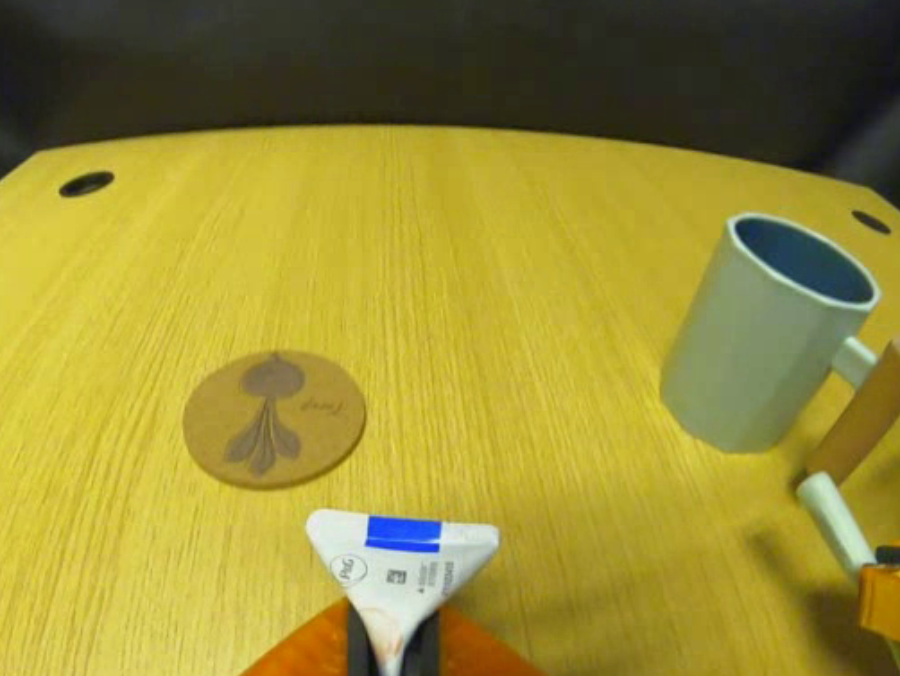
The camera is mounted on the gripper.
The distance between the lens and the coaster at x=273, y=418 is 25 cm.
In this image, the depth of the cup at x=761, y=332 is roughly 20 cm.
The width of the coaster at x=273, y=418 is 8 cm.
